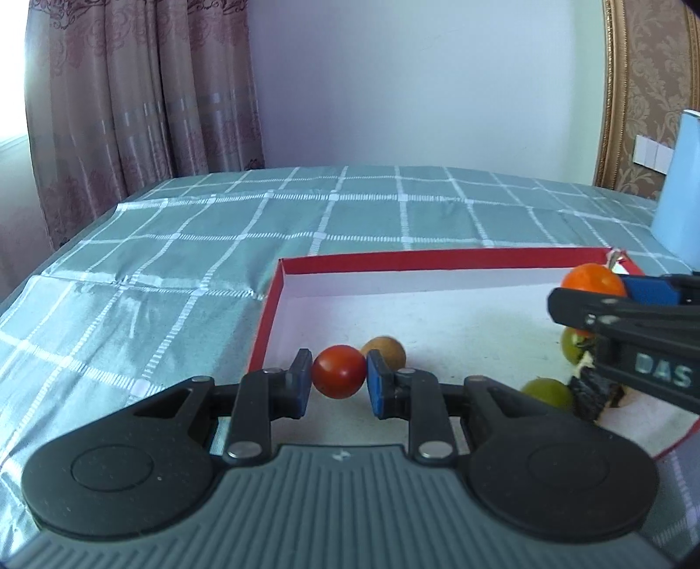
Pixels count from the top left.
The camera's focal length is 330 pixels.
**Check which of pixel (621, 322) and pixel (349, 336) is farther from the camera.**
pixel (349, 336)

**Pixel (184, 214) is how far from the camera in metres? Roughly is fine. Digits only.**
0.41

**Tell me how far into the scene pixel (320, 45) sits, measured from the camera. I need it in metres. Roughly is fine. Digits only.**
0.92

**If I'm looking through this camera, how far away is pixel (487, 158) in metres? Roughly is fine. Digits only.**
0.95

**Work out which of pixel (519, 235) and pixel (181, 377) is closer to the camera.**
pixel (181, 377)

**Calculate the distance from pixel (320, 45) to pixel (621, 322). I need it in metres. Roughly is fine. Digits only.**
1.18

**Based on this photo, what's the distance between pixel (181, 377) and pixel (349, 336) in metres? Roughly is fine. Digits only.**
0.12

